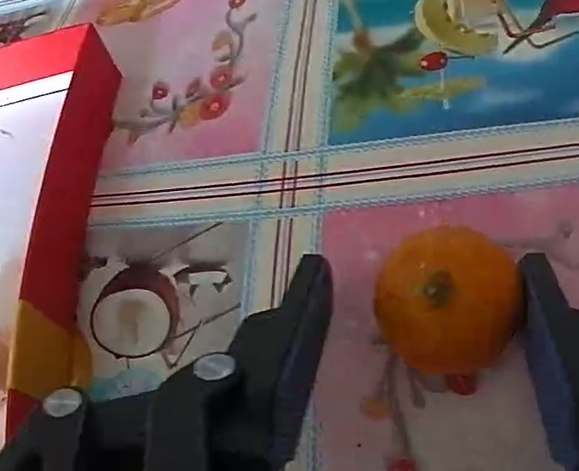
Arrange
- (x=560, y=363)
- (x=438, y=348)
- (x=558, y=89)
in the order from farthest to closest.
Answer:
(x=558, y=89), (x=438, y=348), (x=560, y=363)

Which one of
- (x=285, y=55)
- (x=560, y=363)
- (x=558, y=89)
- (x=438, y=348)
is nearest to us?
(x=560, y=363)

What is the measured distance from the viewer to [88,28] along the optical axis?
0.180 m

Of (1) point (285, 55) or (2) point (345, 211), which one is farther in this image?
(1) point (285, 55)

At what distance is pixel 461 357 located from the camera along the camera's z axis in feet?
0.342

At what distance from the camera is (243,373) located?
85mm

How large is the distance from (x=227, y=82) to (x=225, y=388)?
0.130 meters

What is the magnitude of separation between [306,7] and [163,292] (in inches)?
4.69

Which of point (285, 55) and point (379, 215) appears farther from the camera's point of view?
point (285, 55)

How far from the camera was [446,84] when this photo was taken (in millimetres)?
154

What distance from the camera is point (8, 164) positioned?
197 millimetres

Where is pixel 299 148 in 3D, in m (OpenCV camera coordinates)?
(0.003, -0.027, 0.161)

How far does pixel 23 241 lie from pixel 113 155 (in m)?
0.047

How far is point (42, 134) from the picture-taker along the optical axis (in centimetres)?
19.9

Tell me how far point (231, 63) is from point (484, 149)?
0.100m

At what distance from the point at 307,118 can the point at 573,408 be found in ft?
0.401

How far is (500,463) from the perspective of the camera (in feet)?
0.345

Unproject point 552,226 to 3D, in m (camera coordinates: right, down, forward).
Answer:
(0.067, -0.001, 0.124)

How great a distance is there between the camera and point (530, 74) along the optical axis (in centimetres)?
14.6

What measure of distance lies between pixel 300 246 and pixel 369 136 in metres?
0.040

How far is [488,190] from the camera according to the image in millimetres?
134

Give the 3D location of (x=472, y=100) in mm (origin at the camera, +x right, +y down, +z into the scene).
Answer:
(55, -40, 148)

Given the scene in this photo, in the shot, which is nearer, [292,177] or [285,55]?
[292,177]
